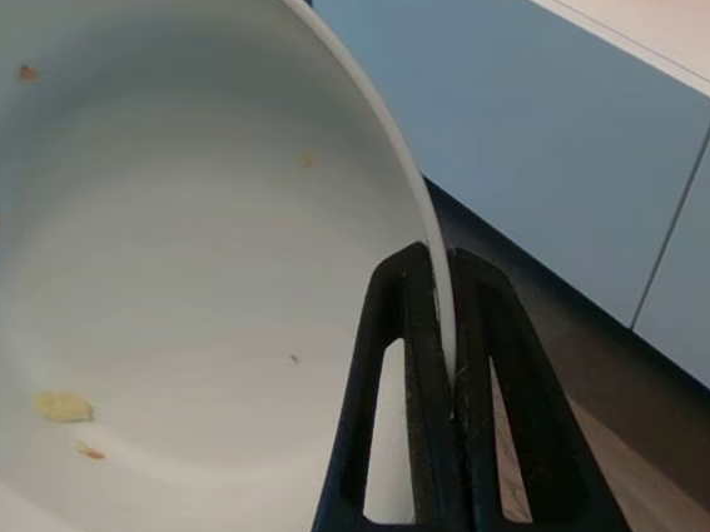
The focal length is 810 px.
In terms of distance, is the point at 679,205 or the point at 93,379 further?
the point at 679,205

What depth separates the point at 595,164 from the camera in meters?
0.816

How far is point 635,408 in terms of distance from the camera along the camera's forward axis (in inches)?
36.90

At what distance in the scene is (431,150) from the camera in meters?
1.034

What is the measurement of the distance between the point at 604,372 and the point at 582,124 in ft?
1.078

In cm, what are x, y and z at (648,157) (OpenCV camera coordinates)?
(27.4, -10.1, 75.8)

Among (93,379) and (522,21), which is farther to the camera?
(522,21)

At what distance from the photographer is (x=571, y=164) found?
84.2 cm

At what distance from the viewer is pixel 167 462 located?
17.6 cm

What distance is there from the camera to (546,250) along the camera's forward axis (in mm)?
941

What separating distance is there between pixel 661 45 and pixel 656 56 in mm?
21

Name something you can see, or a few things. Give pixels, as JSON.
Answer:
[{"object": "dish", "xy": [70, 273]}]

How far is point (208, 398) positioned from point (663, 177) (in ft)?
2.200

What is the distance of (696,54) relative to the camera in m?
0.721

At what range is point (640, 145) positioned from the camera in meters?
0.760

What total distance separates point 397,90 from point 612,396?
0.461m

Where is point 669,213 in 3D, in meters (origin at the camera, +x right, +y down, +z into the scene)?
(0.299, -0.050, 0.769)
